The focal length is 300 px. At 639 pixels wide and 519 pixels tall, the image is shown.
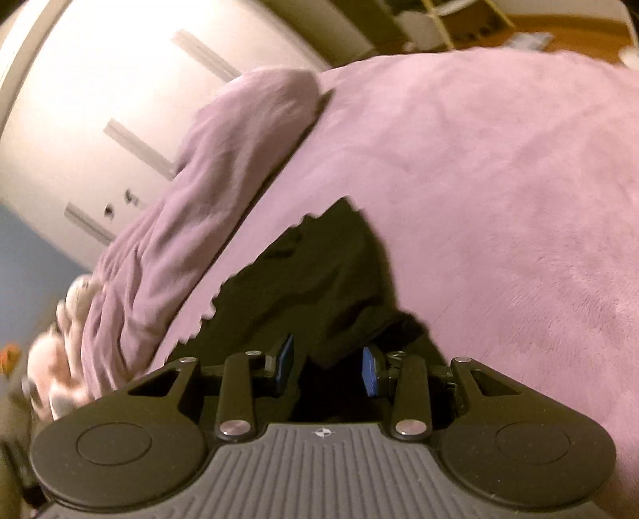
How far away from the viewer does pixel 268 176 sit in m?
0.51

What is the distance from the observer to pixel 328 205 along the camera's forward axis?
29.0 centimetres

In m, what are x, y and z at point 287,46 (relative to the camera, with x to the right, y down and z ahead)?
(-0.236, -1.525, 1.603)

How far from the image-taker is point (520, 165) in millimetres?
138

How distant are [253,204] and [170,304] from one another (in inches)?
10.15

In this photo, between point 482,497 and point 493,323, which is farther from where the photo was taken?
point 493,323

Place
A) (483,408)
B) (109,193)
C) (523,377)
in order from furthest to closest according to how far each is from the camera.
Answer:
(109,193), (523,377), (483,408)

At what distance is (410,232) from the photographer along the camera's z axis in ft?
0.61

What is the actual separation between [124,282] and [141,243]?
5.13 inches

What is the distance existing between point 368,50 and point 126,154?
3046 mm

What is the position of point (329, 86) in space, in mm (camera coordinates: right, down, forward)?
(17, -425, 599)

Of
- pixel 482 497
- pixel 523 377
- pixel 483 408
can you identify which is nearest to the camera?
pixel 482 497

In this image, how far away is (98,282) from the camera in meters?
0.78

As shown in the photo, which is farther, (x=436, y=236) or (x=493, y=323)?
(x=436, y=236)

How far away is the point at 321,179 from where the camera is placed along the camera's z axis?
332mm

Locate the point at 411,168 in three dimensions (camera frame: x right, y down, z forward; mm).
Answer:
(72, -82, 223)

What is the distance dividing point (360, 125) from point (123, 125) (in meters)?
2.15

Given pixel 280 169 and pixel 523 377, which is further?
pixel 280 169

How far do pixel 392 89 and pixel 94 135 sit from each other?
232.1 centimetres

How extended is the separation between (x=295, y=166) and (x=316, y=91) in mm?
226

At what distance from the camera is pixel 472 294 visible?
0.418 ft

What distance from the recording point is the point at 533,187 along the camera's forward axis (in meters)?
0.12

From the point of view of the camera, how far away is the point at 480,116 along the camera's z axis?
0.18 m
